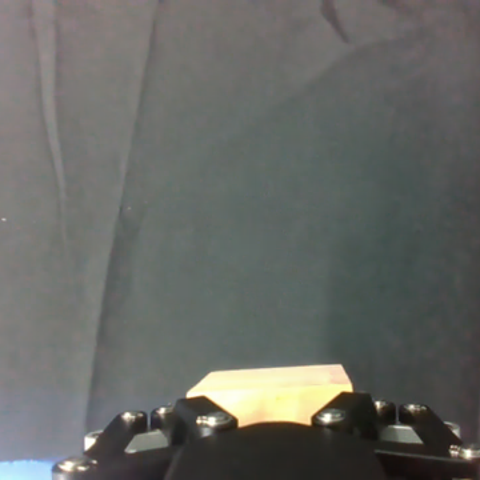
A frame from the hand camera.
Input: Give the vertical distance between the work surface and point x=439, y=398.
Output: about 0.0 centimeters
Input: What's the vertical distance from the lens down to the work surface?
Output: about 33.7 centimeters
